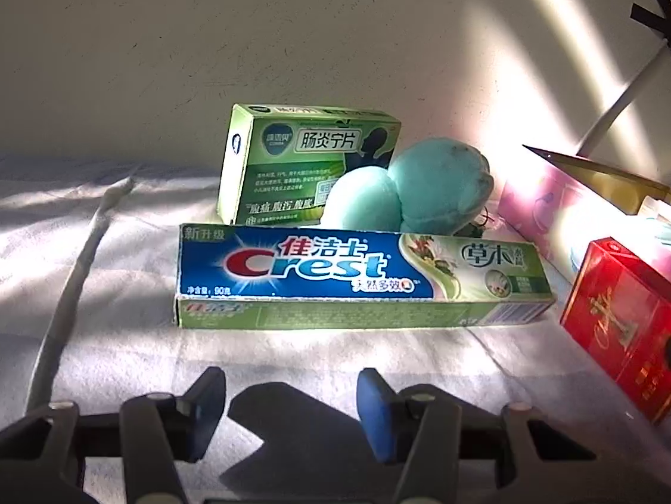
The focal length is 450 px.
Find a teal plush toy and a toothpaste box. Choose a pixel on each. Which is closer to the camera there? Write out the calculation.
Teal plush toy: pixel (434, 187), depth ~ 22.9 cm
Toothpaste box: pixel (239, 276), depth ~ 18.8 cm
Depths: 18.8 < 22.9
Closer: toothpaste box
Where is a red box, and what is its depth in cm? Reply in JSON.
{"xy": [623, 311], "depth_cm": 18.8}
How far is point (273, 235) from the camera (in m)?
0.20
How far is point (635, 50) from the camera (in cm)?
31.8
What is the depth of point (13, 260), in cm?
22.3
